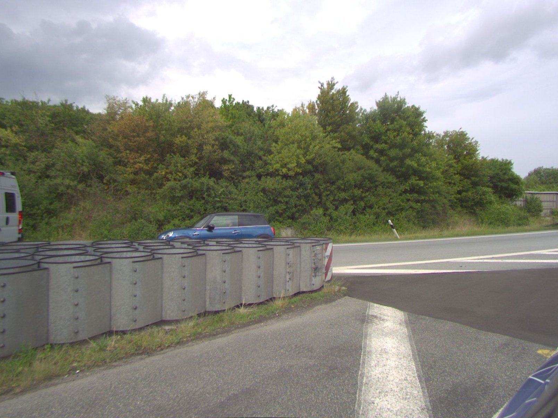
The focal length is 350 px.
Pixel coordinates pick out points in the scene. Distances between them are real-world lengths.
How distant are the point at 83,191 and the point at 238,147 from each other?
9.19 meters

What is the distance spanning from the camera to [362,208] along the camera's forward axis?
71.8 feet

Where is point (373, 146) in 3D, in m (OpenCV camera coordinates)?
(6.57, -4.21, 24.48)

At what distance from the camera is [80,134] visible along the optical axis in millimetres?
20025

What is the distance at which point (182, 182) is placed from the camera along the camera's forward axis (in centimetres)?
1811

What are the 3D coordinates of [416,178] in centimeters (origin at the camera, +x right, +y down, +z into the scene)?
(891, -194, 2304)

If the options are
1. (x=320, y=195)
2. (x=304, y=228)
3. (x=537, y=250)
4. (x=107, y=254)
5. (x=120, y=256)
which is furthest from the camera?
(x=320, y=195)

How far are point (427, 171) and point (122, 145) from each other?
62.9 feet

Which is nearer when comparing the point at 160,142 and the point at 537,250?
the point at 537,250

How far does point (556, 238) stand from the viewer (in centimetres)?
1668

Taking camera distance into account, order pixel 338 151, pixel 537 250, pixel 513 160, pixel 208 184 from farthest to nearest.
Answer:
pixel 513 160
pixel 338 151
pixel 208 184
pixel 537 250

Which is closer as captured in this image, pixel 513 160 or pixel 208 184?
pixel 208 184

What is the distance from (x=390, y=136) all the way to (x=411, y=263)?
52.5ft

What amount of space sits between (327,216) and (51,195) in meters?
14.6

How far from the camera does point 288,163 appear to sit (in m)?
20.2

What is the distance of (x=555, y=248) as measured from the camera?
12755 millimetres

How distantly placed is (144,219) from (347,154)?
43.7 feet

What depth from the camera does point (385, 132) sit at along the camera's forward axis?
2437cm

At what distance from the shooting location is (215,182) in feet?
65.8

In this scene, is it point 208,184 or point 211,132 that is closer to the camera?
point 208,184

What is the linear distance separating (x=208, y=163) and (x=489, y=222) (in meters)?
21.3

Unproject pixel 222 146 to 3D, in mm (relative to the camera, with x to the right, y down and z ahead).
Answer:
(-3254, -3455, 19649)

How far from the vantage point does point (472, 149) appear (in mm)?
30138
